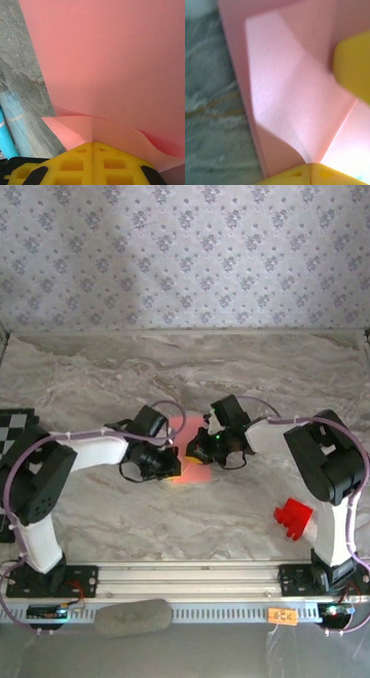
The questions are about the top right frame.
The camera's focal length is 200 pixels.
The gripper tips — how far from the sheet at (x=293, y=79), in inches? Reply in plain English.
Right now, the sheet at (x=293, y=79) is 1.9 in from the gripper tips.
